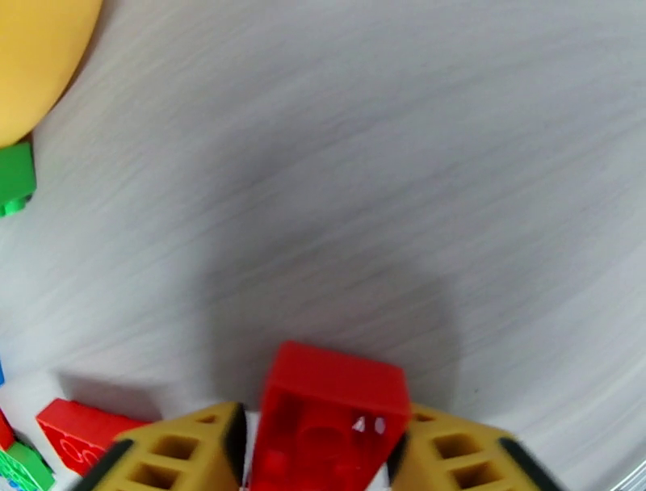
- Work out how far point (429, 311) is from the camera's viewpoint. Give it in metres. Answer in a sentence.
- The camera sees point (429, 311) at a depth of 0.08 m.
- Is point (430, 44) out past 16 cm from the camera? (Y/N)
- N.
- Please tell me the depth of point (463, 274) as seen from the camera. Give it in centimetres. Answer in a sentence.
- The distance from the camera to point (463, 274) is 8 cm.
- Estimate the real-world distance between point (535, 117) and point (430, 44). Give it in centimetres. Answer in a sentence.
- Point (430, 44) lies at a distance from point (535, 117) of about 3 cm.
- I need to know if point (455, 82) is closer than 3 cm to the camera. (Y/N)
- N.
